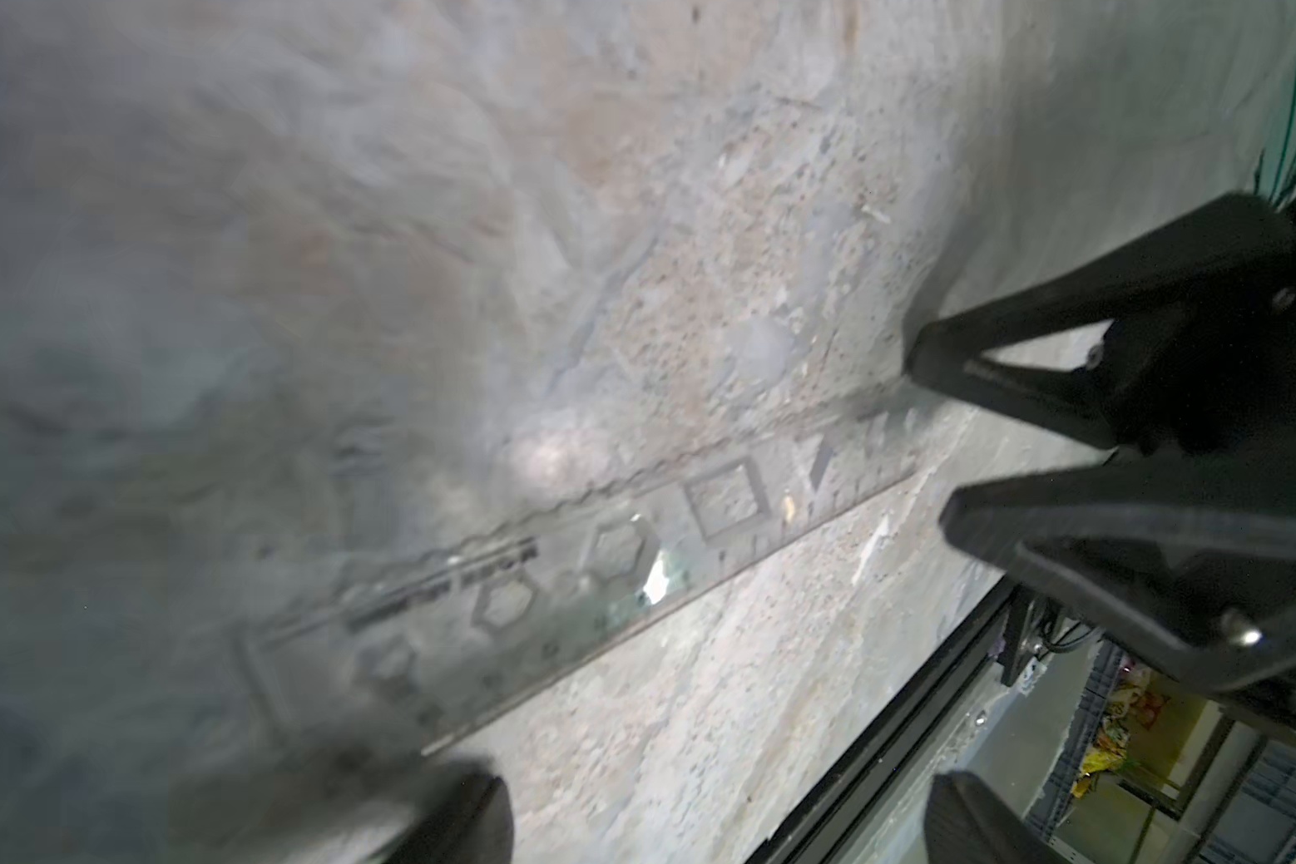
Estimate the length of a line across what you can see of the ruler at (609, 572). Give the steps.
True size ≈ 15.9 cm
Edges: (271, 724), (927, 431)
Size in the image = √((927 − 271)² + (724 − 431)²) = 718 px
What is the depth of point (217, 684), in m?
0.065
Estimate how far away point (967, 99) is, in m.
0.131
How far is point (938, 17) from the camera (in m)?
0.115
